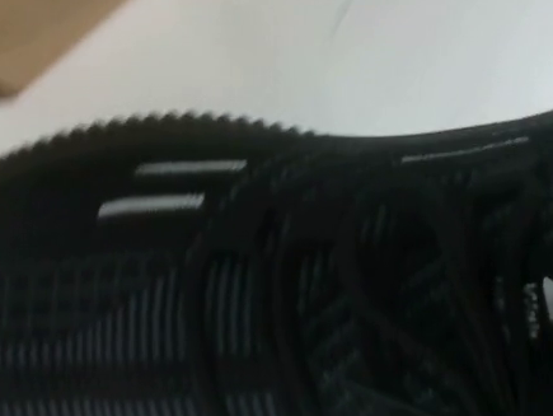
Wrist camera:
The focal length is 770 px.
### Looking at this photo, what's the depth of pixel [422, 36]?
That's 0.361 m.

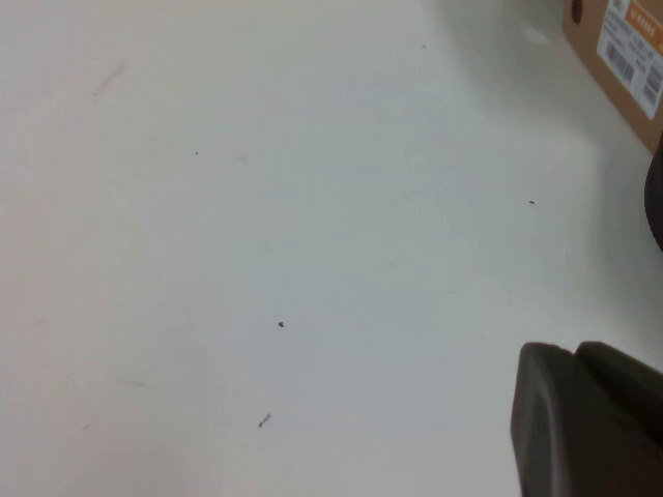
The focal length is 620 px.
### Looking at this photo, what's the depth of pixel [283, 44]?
That's 0.378 m.

